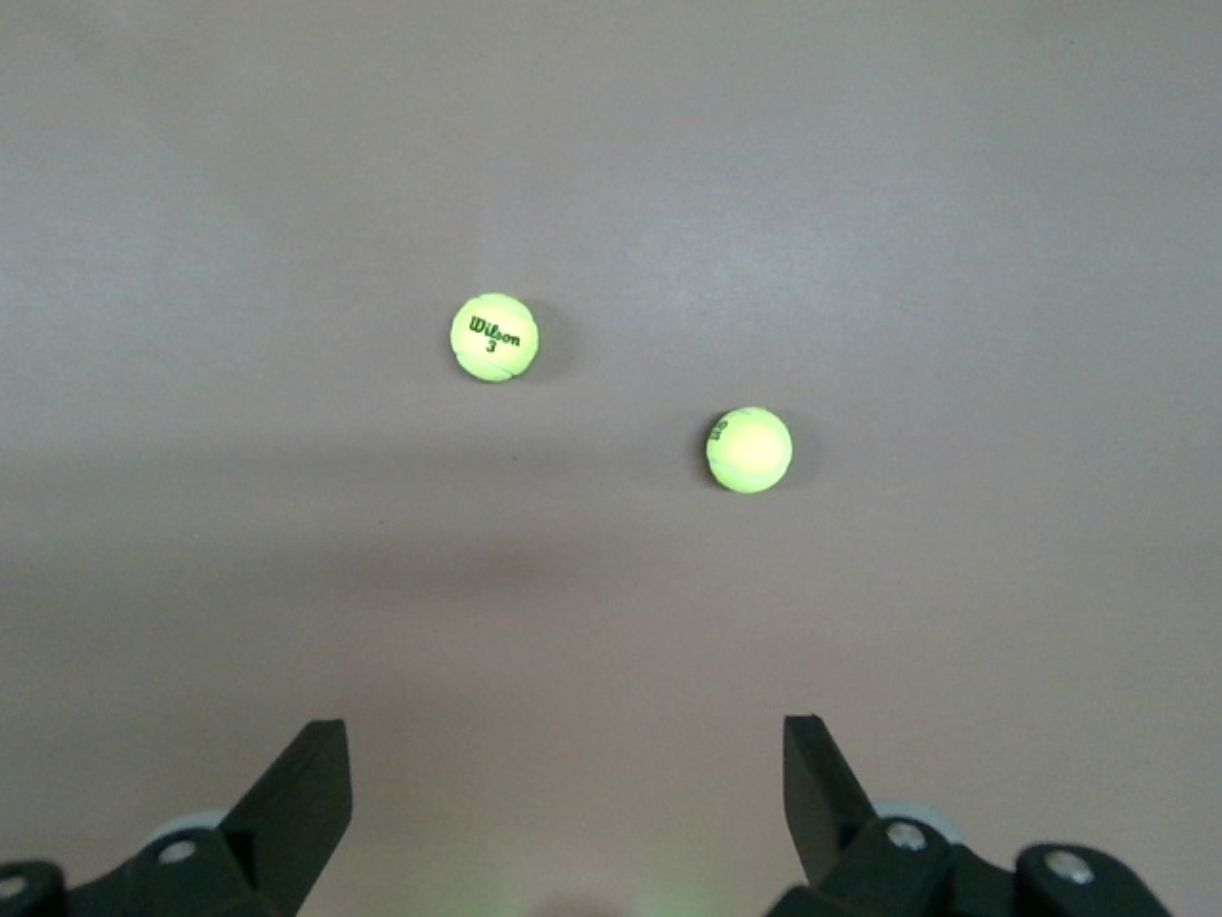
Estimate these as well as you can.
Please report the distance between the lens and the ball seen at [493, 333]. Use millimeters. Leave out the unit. 561
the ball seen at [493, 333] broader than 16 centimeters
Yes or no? No.
